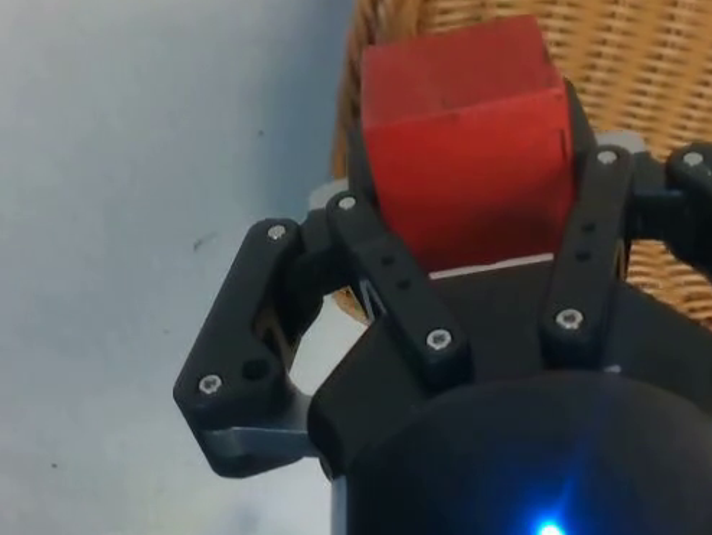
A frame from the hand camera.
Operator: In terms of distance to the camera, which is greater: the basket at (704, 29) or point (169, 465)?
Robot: point (169, 465)
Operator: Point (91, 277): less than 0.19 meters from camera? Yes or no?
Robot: no
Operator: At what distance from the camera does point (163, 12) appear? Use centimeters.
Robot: 34.6
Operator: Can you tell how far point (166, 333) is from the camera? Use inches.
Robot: 18.5
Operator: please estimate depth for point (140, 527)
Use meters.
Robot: 0.597
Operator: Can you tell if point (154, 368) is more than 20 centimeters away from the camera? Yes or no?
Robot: yes
